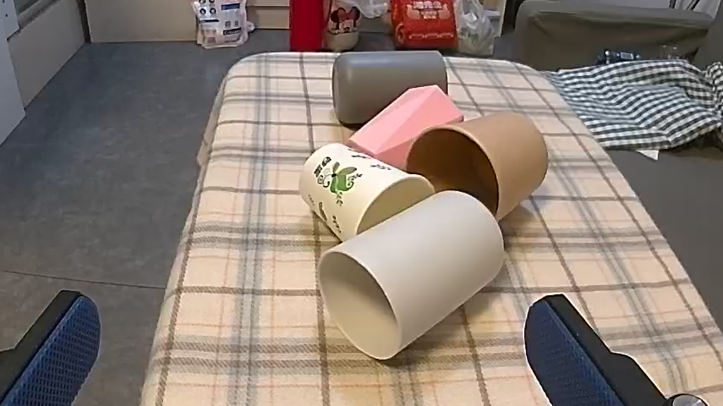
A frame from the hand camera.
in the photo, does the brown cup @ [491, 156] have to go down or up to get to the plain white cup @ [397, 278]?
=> down
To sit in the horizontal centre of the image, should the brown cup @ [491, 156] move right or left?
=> left
